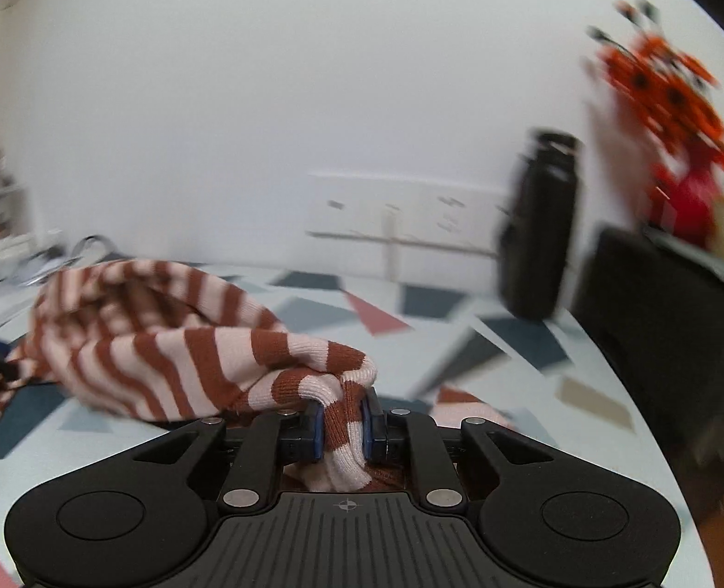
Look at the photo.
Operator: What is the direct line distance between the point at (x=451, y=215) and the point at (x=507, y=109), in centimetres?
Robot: 18.9 centimetres
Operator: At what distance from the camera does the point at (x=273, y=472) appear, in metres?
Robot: 0.061 metres
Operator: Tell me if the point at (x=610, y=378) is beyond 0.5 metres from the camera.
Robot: no
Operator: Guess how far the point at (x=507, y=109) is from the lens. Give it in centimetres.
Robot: 42.5 centimetres
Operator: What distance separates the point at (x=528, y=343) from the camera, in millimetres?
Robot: 363 millimetres
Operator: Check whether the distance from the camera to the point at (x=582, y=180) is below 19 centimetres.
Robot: no
